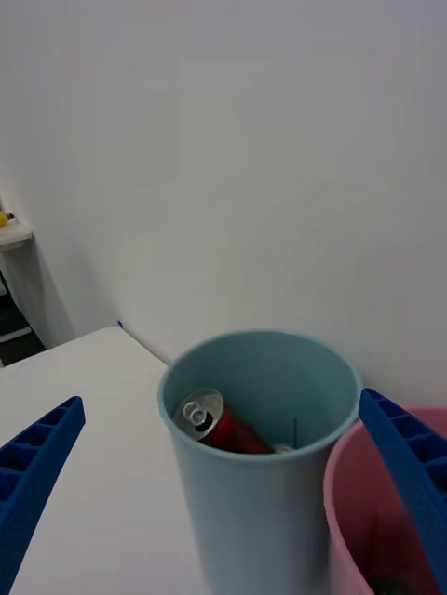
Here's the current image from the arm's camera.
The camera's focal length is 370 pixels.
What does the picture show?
A gripper's two blue fingers frame a light blue bin holding a red can, with a pink bin beside it, near a white wall.
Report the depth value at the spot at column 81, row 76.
63.8 cm
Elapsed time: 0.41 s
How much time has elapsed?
0.41 s has elapsed.
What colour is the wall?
The wall is white.
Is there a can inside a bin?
Yes, a can is lying inside one of the bins.
